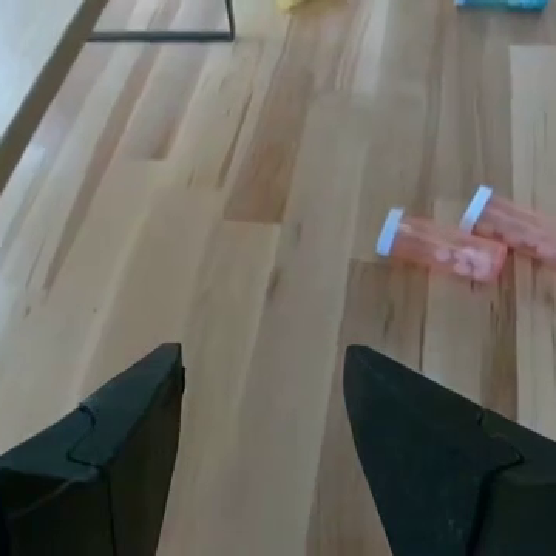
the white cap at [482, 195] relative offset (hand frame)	right by 12.5 centimetres, up by 0.8 centimetres, forward by 16.9 centimetres
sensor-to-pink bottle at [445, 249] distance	27.7 centimetres
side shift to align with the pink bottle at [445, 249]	right by 11.0 centimetres
